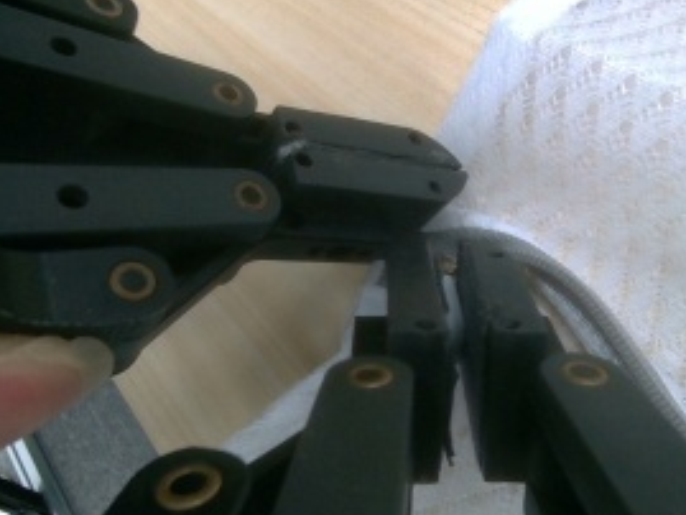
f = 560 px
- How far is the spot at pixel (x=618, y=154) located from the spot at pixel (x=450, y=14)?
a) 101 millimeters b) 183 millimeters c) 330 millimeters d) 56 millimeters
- d) 56 millimeters
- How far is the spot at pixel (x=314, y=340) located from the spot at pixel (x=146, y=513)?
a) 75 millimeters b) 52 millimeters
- a) 75 millimeters
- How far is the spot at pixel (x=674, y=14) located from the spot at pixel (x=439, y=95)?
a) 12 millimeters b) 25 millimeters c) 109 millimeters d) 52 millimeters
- d) 52 millimeters
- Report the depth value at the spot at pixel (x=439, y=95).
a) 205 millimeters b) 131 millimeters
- b) 131 millimeters
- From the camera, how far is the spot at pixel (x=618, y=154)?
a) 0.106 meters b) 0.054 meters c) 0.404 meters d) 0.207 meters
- a) 0.106 meters
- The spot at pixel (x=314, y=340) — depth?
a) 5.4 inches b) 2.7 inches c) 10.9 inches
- a) 5.4 inches
